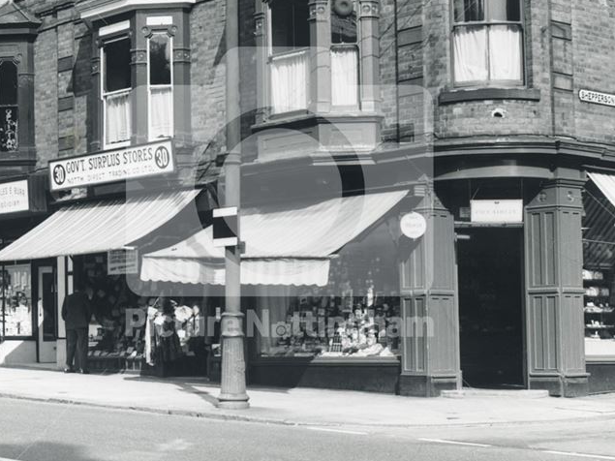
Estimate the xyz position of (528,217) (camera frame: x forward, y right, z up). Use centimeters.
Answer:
(1930, 361, 22)

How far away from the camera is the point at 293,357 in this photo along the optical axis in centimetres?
2108

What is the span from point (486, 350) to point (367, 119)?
190 inches

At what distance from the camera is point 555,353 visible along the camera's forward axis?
19.0 m

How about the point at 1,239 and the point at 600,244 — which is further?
the point at 1,239

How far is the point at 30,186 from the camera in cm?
2580

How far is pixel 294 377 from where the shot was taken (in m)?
21.0

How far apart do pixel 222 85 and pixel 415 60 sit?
15.2 feet

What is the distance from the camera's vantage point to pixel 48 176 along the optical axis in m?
25.6

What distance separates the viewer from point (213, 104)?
22.7 meters

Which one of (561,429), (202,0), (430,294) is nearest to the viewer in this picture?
(561,429)

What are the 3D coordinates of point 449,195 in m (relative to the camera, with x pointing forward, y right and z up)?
(19.35, 2.34, 0.58)

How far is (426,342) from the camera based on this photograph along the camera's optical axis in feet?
62.4

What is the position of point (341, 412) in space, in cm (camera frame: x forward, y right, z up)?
(1707, 49, -262)

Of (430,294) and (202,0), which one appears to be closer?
(430,294)

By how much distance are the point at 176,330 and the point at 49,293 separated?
488 centimetres

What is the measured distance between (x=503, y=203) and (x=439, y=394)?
326 centimetres

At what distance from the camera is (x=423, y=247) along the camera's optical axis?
1907 cm

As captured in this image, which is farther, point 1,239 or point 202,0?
point 1,239

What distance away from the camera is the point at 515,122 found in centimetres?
1896

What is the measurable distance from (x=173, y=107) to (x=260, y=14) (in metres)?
2.96

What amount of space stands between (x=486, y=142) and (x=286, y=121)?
12.3 ft

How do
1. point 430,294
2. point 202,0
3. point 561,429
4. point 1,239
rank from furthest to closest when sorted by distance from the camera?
point 1,239
point 202,0
point 430,294
point 561,429
